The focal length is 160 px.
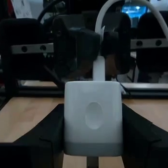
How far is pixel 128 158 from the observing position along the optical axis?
8.0cm

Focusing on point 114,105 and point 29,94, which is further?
point 29,94

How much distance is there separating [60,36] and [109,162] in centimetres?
29.0

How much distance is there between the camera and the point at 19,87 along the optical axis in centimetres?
65.4

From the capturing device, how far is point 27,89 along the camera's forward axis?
0.654 metres

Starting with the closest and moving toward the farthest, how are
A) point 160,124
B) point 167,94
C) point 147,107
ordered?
point 160,124
point 147,107
point 167,94

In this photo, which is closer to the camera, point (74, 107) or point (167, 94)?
point (74, 107)

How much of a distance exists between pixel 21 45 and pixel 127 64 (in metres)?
0.121

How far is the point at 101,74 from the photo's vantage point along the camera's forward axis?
10.0 cm

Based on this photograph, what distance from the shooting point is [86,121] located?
0.273 feet

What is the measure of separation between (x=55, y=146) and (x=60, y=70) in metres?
0.099

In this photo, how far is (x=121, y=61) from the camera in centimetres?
15.2

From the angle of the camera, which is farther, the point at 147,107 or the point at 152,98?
the point at 152,98

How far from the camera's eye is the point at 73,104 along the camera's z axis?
0.278 feet

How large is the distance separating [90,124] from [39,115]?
1.462 feet

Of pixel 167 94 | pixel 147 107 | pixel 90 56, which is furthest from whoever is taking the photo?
pixel 167 94

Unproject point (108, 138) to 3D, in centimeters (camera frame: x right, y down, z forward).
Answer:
(1.3, 2.9, 8.2)

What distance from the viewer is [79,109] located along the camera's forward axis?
8.4 cm

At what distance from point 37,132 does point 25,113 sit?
0.478 m

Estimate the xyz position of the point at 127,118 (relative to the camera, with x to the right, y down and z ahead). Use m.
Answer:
(0.022, 0.018, 0.083)

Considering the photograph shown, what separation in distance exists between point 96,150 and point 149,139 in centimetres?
3.0

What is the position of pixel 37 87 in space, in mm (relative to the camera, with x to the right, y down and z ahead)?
(-206, 17, 674)

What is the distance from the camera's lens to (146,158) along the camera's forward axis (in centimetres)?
6.4
